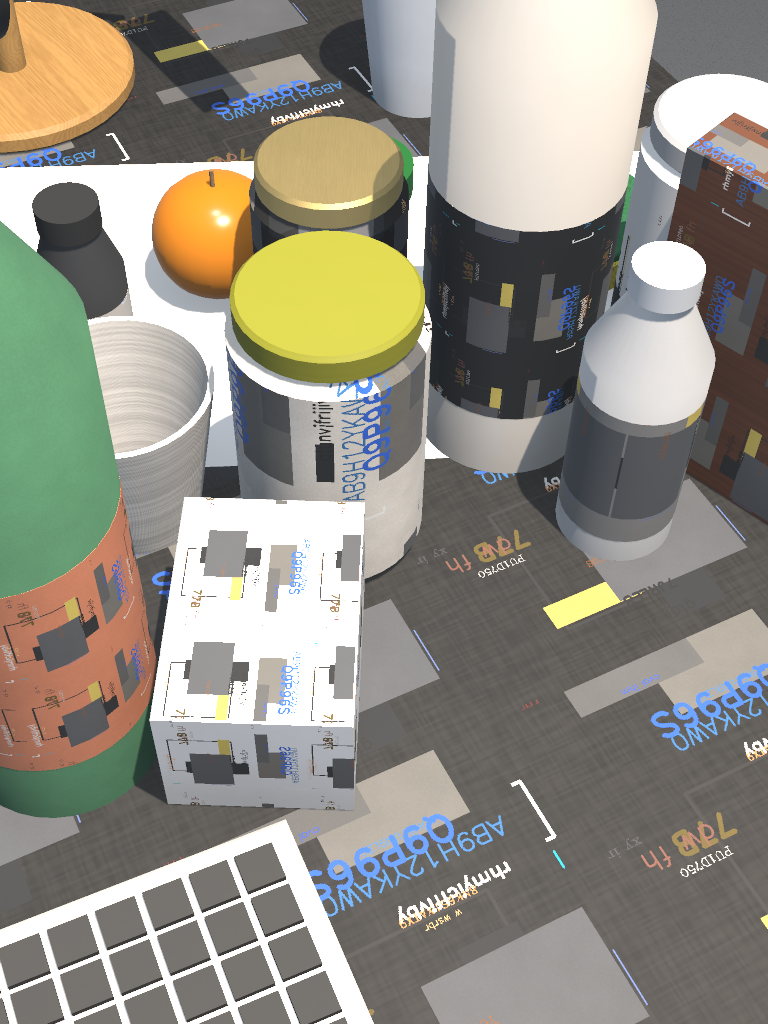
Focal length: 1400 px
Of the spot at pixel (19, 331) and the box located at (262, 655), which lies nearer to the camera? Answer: The spot at pixel (19, 331) is nearer the lens.
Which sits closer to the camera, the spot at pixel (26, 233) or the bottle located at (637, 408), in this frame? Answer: That's the bottle located at (637, 408).
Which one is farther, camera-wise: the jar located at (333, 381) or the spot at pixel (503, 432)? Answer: Probably the spot at pixel (503, 432).
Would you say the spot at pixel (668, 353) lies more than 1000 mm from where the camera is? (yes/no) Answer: No.
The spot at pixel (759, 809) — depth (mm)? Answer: Estimated at 592 mm.
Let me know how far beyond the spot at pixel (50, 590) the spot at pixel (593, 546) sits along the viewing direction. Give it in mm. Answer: It's 198 mm farther away.
